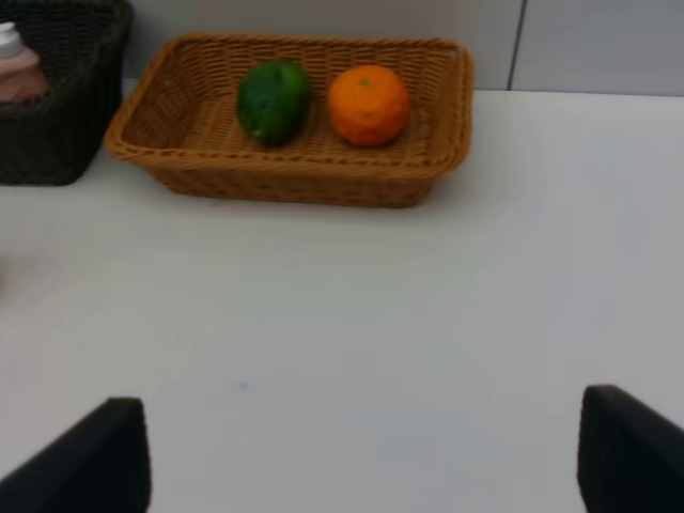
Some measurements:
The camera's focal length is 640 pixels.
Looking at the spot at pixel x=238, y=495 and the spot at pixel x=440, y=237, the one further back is the spot at pixel x=440, y=237.
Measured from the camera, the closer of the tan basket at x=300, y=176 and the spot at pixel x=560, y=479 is the spot at pixel x=560, y=479.
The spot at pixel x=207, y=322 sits 48.3 centimeters from the camera.
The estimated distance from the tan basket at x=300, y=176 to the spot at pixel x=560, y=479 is 28.9 centimeters.
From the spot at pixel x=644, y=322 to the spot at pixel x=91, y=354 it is 39.6 centimeters.
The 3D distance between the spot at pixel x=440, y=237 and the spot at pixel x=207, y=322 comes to 19.9 centimeters.
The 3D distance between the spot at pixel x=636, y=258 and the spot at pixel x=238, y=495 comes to 34.1 centimeters.
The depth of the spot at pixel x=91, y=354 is 46.9 centimeters.
